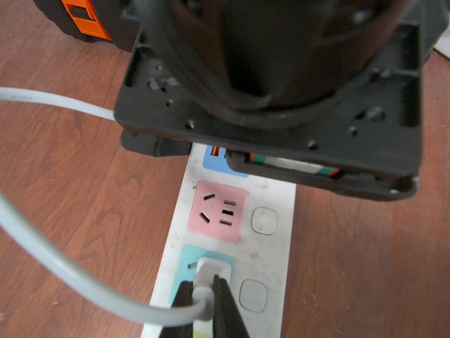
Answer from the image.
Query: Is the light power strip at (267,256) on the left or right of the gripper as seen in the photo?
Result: right
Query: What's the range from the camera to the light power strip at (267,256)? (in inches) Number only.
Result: 5
